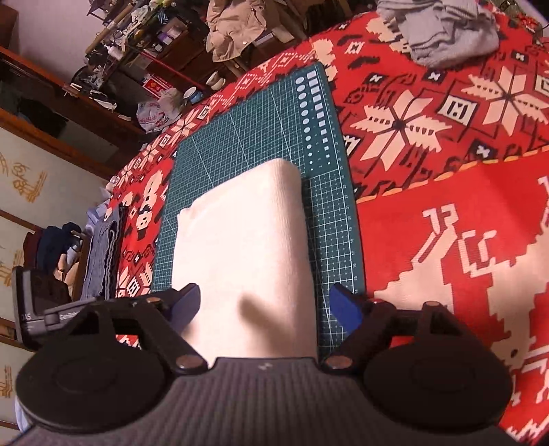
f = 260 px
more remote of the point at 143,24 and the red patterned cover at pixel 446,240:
The point at 143,24
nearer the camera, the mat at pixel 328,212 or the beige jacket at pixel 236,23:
The mat
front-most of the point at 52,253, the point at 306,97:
The point at 306,97
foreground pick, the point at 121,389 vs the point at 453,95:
The point at 121,389
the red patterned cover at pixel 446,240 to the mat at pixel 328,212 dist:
97 mm
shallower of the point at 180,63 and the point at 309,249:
The point at 309,249
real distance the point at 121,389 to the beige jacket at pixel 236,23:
1060 mm
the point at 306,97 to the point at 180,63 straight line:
1765 mm
